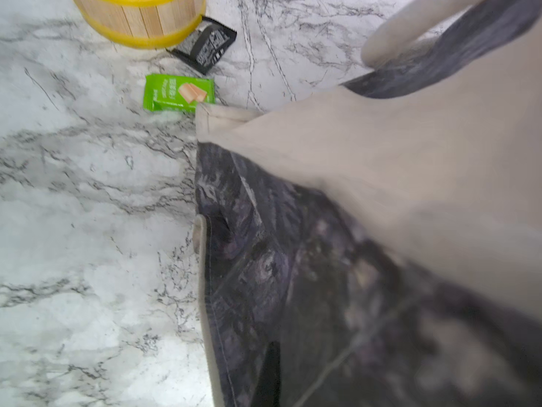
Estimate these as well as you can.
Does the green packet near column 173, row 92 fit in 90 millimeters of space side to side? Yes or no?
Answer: Yes.
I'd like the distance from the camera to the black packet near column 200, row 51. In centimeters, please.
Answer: 30.6 centimeters.
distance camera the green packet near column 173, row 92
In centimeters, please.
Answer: 29.1 centimeters.
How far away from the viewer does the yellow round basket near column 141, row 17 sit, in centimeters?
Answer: 27.8 centimeters.
